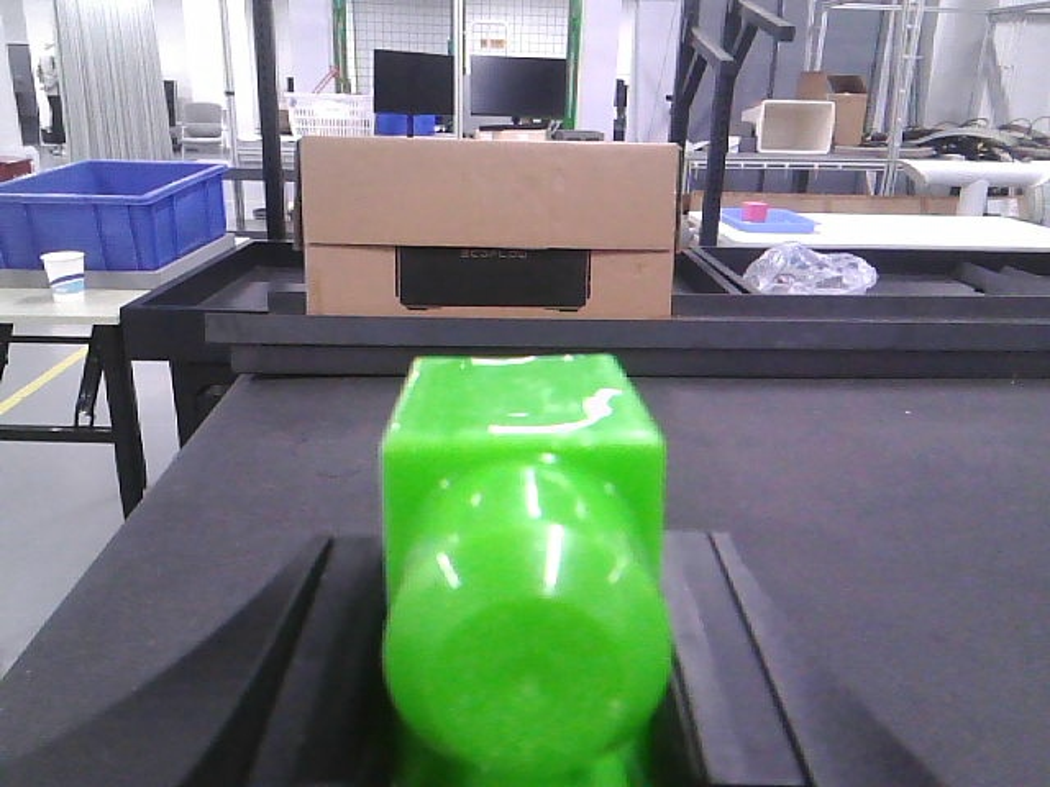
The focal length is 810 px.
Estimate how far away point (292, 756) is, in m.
0.072
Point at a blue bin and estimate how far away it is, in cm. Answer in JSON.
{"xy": [107, 215], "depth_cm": 139.1}
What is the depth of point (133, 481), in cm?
143.2
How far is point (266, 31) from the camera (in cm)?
176.2
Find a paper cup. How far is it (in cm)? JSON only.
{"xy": [64, 272], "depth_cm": 134.2}
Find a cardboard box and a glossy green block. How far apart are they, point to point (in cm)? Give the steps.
Cardboard box: at (489, 223), depth ≈ 95.4 cm
Glossy green block: at (522, 494), depth ≈ 8.3 cm
Gap in the image plane ≈ 17.3 cm
Depth gap = 95.4 − 8.3 = 87.1 cm
Total distance = √(gap in the image plane² + depth gap²) = √(17.3² + 87.1²) = 88.8 cm
